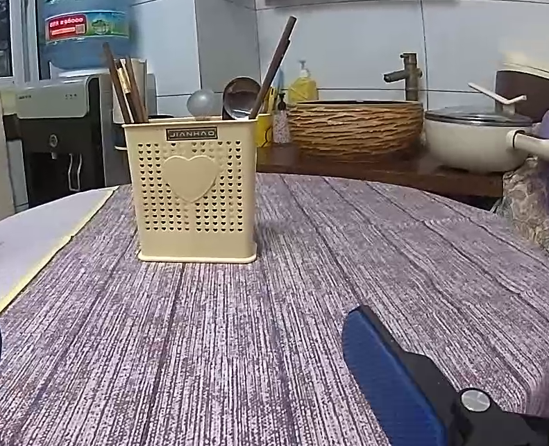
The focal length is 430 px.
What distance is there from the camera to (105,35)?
3.276ft

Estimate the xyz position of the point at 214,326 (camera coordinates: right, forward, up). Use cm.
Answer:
(-4.7, 33.9, -8.4)

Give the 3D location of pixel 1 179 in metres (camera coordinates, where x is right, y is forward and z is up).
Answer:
(-0.788, 1.056, 0.118)

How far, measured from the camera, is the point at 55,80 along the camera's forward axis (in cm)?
99.6

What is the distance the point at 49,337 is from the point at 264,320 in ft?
0.577

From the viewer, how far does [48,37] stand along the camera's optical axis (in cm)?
97.3

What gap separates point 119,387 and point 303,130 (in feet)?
2.910

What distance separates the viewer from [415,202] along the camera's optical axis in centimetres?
69.2

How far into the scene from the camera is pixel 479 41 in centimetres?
114.9

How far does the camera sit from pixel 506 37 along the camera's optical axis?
1109 mm

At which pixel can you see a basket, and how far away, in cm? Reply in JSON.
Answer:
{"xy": [354, 127], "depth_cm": 97.8}

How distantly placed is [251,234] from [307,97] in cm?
99.2

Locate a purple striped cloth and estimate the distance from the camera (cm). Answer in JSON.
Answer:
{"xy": [275, 332], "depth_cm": 33.1}

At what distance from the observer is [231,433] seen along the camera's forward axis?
0.223 m

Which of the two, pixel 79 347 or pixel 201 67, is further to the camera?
pixel 201 67

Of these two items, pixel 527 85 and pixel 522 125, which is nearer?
pixel 522 125

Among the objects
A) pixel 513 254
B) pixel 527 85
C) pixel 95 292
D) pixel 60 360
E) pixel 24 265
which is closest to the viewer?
pixel 60 360

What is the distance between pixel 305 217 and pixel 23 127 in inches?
35.95

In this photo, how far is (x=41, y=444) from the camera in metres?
0.192
